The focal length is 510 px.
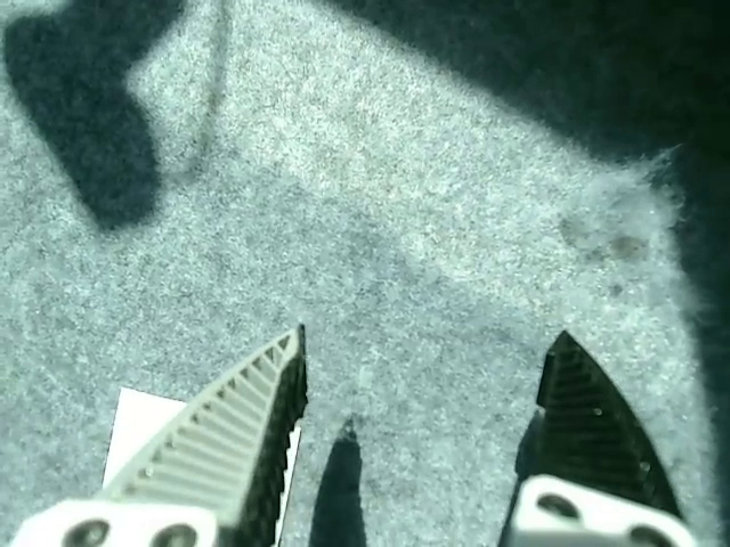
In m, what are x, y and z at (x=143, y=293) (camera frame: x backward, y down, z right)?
(-0.186, 0.007, -0.079)

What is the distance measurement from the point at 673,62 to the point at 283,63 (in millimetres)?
128

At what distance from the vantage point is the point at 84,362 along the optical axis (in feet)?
0.62

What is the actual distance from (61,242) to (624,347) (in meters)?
0.20

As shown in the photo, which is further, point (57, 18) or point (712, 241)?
point (57, 18)

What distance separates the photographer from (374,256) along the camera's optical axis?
0.566ft

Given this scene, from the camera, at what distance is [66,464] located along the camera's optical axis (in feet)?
0.61

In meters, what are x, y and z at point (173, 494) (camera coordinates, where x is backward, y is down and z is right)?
(-0.077, 0.033, -0.028)

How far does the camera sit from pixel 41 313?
7.59 inches

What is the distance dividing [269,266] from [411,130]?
0.07 metres

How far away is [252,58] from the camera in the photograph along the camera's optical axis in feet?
0.61

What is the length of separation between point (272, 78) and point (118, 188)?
7.0cm

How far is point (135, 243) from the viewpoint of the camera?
0.617 ft

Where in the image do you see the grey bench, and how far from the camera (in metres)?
(400, 172), 0.174 metres

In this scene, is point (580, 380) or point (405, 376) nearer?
point (580, 380)

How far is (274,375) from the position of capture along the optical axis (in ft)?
0.35

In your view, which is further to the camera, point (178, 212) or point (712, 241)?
point (178, 212)

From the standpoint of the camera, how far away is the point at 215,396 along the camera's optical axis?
0.10 m
